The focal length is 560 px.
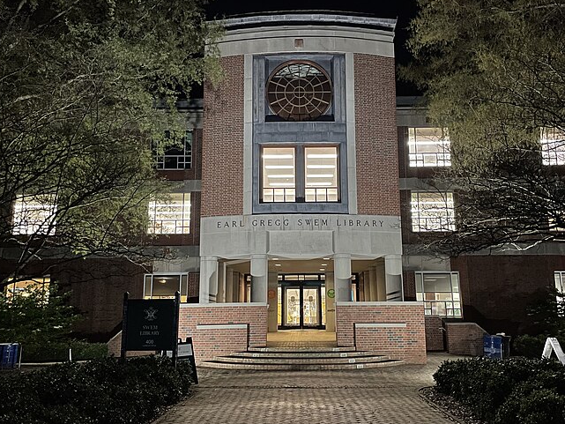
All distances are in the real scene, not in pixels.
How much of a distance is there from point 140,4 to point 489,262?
53.7 feet

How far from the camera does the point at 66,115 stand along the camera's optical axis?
1106 centimetres

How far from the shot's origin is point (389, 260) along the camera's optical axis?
68.9ft

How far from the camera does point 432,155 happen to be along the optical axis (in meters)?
23.9

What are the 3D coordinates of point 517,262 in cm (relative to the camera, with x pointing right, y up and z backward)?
(961, -205, -2261)

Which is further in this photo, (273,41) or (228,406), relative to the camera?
(273,41)

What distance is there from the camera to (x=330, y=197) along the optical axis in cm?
2204

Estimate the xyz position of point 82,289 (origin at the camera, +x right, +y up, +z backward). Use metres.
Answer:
(-8.14, -3.16, -23.02)

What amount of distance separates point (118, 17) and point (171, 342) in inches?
317

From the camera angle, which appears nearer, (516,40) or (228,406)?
(228,406)

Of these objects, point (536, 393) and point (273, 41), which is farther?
point (273, 41)

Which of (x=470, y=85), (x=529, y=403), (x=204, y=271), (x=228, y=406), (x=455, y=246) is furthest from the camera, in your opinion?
(x=204, y=271)

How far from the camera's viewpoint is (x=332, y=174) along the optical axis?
22.4m

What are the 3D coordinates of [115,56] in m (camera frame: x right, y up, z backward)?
(-3.33, 3.10, -11.34)

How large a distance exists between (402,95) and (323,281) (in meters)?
9.73

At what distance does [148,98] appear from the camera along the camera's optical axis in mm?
15076

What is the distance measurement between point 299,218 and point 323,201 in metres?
1.43

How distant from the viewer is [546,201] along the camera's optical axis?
7.87 m

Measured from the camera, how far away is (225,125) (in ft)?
71.4

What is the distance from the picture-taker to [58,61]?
469 inches

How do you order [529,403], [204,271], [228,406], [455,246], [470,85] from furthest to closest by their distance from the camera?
[204,271] > [470,85] > [455,246] > [228,406] > [529,403]

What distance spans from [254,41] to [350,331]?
38.4 ft

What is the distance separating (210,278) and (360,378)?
28.2 ft
